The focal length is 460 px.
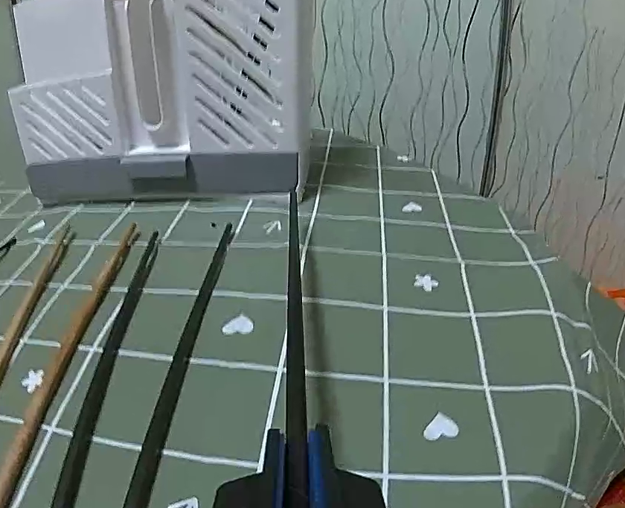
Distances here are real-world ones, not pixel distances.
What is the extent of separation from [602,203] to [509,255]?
1.434 feet

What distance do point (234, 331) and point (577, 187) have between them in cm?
58.2

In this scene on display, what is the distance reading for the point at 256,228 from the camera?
0.308 metres

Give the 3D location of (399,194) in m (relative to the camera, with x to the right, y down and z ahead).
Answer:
(0.069, -0.049, 0.362)

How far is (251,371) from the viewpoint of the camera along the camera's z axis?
0.201 m

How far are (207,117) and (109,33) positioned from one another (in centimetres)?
10.0

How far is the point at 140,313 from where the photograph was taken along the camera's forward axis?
234 mm

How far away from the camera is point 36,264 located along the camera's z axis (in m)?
0.278

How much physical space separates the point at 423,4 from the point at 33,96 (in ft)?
1.619

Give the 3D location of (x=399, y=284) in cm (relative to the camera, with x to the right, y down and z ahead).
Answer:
(5.0, 1.6, 25.9)

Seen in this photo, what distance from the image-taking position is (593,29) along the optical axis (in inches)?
18.54

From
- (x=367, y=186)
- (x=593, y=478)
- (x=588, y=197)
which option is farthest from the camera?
(x=588, y=197)

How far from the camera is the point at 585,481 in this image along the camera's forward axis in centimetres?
18.0

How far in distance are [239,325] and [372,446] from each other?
3.66 inches

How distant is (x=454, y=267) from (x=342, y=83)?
46.2 centimetres

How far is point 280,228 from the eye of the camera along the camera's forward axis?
0.308 m

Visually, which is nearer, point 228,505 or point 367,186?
point 228,505

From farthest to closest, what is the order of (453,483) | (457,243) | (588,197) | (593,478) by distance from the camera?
(588,197) → (457,243) → (593,478) → (453,483)

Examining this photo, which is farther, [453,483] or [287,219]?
[287,219]

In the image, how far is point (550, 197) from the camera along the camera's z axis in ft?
2.013

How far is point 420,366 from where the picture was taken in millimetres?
205

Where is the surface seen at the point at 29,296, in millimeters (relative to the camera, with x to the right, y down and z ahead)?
(-172, 20, 240)

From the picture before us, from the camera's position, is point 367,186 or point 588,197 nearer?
point 367,186
